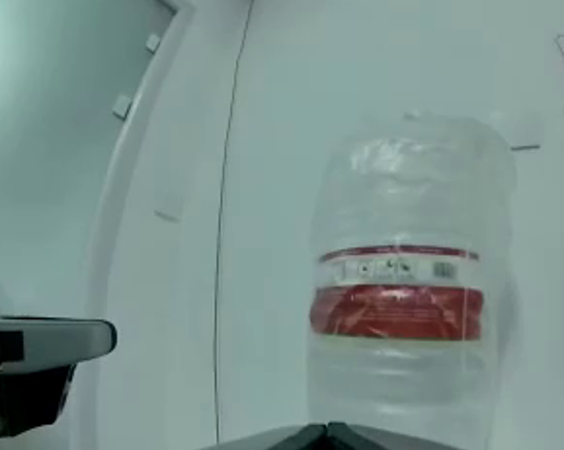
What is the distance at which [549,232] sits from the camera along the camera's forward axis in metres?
0.397

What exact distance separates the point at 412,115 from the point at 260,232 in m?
0.527

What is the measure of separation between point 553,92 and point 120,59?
4.360 feet

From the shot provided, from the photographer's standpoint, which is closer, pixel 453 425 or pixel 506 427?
pixel 453 425

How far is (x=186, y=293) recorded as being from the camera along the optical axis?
90.5cm

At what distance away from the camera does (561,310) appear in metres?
0.343

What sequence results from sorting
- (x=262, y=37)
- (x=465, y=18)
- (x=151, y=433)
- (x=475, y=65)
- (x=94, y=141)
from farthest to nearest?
(x=262, y=37)
(x=94, y=141)
(x=151, y=433)
(x=465, y=18)
(x=475, y=65)

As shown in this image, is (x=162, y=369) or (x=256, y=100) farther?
(x=256, y=100)

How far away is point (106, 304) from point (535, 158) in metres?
1.132

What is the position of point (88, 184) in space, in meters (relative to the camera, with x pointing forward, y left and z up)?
(0.878, 0.608, 0.143)

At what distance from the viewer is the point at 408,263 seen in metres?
0.288

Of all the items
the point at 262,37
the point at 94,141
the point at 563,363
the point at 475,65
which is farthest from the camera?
the point at 262,37

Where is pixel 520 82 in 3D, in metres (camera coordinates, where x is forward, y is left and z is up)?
(0.514, -0.509, 0.342)

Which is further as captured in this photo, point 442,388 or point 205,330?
point 205,330

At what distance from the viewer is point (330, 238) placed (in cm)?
37.2

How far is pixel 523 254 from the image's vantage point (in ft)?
1.358

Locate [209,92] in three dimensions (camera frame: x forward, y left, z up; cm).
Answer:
(125.7, 31.6, 57.4)

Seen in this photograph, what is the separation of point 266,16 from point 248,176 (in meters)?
0.921

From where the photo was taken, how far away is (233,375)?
27.01 inches

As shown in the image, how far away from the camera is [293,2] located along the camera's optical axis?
47.37 inches

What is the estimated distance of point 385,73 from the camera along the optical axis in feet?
2.445

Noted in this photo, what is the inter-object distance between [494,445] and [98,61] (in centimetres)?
152.4

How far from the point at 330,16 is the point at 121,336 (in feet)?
4.235
